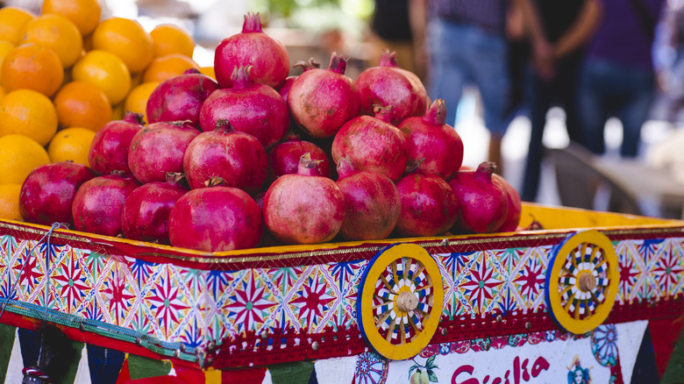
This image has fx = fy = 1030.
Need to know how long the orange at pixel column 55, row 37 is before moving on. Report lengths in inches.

3.2

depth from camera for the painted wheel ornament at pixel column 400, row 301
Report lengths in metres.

1.025

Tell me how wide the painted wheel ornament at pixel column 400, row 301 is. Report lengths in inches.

4.6

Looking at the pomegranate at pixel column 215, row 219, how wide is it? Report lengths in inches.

3.4

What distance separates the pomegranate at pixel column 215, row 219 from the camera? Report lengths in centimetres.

97.0

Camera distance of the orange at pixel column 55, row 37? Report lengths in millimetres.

1399

